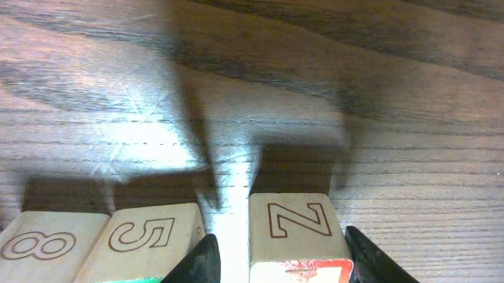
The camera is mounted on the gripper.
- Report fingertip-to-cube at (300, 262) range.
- About 1.6 cm
